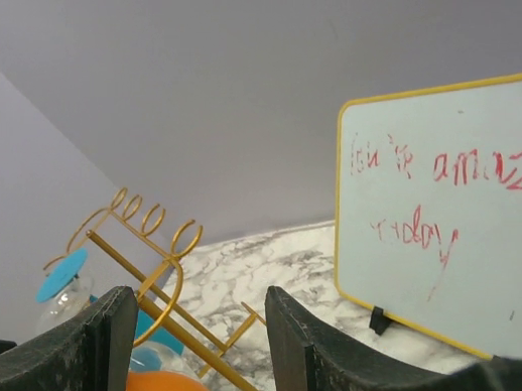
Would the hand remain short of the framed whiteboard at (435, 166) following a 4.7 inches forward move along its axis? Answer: Yes
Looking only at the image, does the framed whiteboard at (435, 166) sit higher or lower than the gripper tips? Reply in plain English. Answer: In the image, the framed whiteboard at (435, 166) appears higher than the gripper tips.
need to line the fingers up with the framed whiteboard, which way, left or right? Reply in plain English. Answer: Going by the photo, right.
